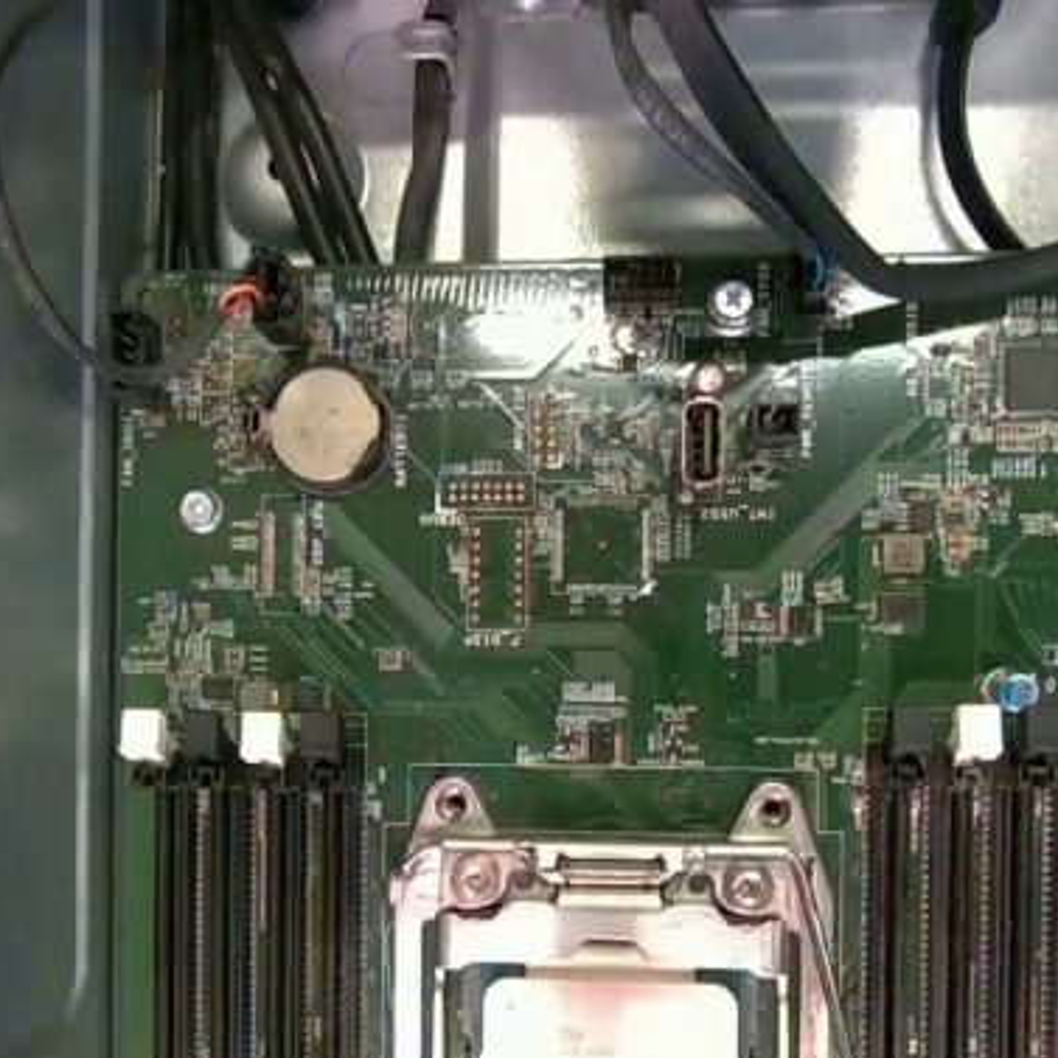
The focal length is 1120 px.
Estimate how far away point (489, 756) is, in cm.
19.6
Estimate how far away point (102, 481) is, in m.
0.201
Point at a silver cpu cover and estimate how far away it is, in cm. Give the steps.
Position in the image: (565, 966)
Edges: (394, 1015), (823, 1015)
Size in pixels = 823 - 394 = 429 px
Actual size ≈ 7.4 cm
Depth = focal length * actual size / size in pixels = 1120 * 7.4 / 429 = 19.3 cm
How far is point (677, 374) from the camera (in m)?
0.194
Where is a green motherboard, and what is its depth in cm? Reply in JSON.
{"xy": [1039, 582], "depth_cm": 18.9}
